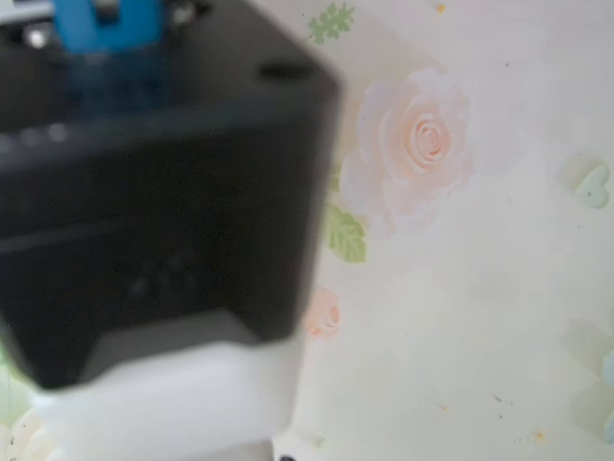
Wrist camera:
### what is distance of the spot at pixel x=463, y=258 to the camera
38cm

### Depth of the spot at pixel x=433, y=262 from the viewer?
37cm

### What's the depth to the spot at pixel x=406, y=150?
35cm

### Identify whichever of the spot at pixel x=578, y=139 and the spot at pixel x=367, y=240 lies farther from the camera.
The spot at pixel x=578, y=139

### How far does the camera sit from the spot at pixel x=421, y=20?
34cm

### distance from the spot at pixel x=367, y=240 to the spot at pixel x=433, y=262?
6cm

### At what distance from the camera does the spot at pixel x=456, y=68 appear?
35cm

